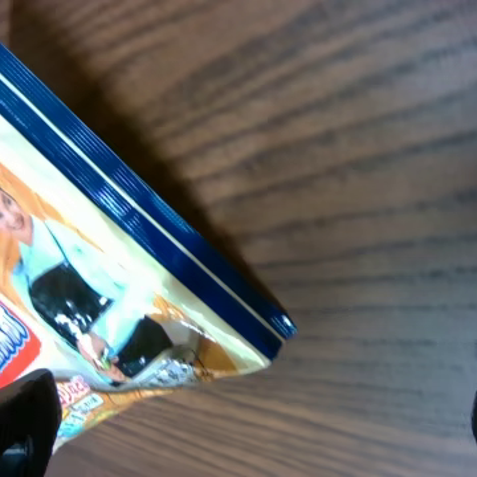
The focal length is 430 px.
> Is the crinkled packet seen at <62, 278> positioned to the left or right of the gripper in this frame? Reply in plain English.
With respect to the fingers, the crinkled packet seen at <62, 278> is located on the left.
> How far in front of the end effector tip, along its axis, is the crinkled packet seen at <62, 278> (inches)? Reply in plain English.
Looking down the gripper's axis, the fingertips are behind the crinkled packet seen at <62, 278> by 1.6 in.
